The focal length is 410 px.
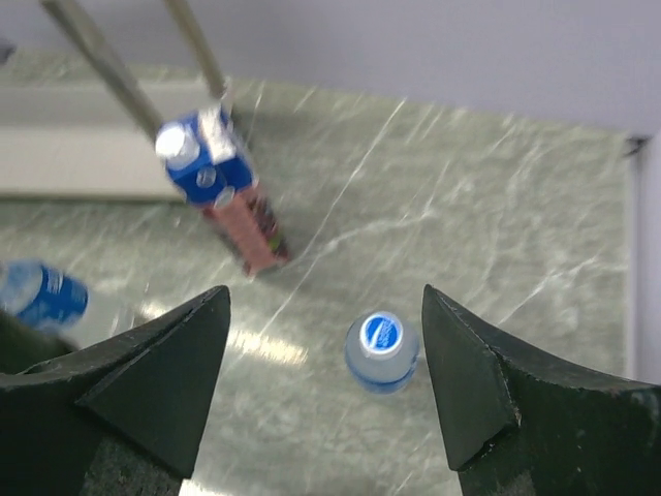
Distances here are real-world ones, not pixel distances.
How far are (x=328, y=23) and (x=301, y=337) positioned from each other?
43.2 centimetres

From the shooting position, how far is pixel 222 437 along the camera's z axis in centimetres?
46.6

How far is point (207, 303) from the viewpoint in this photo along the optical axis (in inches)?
4.91

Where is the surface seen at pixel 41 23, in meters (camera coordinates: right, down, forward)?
(-0.537, -0.403, 0.730)

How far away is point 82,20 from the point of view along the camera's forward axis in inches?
12.82

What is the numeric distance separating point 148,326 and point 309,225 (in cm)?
46.9

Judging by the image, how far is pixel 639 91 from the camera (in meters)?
0.524

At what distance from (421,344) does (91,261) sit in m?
0.475

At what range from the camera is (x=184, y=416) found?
10.7 centimetres

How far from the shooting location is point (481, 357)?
0.277 feet

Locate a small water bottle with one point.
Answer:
(382,351)

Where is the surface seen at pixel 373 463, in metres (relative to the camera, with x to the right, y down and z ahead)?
(0.038, 0.237, 0.440)

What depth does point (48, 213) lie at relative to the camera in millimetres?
625

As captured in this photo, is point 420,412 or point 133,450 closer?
point 133,450

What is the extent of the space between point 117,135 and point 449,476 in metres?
0.621

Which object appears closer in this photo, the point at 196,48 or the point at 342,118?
the point at 196,48

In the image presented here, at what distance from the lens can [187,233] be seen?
58.5 centimetres

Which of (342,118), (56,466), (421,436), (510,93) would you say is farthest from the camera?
(342,118)
